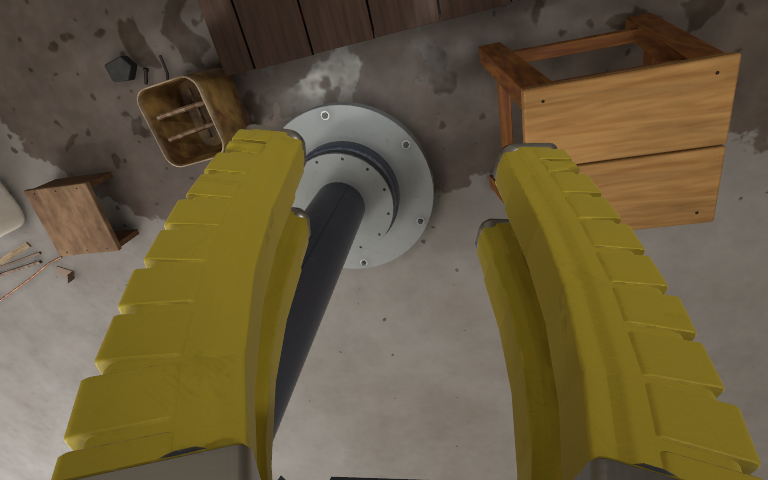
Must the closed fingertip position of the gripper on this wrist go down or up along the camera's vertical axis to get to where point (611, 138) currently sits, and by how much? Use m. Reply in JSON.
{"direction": "up", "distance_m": 0.167}

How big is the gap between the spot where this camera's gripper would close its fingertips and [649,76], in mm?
757

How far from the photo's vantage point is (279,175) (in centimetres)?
11.4

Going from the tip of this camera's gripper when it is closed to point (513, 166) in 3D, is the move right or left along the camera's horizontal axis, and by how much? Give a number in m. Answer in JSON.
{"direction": "right", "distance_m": 0.034}

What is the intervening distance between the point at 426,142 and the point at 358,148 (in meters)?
0.209

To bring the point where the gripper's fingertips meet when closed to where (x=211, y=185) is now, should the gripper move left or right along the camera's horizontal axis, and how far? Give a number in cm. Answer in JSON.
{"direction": "left", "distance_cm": 4.7}

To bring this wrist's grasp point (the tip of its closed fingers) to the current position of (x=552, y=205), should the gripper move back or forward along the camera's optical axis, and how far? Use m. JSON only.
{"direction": "back", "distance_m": 0.036}

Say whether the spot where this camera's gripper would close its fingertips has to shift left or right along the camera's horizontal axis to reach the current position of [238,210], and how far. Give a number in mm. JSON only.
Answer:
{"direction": "left", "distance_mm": 38}

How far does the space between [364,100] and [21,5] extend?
1022 millimetres

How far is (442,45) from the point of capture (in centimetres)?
114.3

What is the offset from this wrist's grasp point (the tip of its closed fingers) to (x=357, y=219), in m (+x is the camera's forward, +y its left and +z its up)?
(0.987, 0.075, 0.041)

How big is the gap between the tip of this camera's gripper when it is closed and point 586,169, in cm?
75.4

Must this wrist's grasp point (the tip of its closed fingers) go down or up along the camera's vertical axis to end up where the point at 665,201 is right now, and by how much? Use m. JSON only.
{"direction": "up", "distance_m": 0.059}

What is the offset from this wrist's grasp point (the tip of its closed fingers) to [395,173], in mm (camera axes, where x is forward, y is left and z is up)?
(1131, -30, 185)

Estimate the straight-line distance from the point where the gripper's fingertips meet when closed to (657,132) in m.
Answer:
0.785

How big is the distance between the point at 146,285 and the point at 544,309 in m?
0.083

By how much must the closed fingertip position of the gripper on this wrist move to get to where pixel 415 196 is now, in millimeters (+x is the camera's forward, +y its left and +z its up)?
(1157, -91, 119)

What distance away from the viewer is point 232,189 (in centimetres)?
10.4

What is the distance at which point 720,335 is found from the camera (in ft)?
4.748

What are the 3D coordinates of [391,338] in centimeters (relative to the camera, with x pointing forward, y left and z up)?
(163.2, -2.9, -37.5)
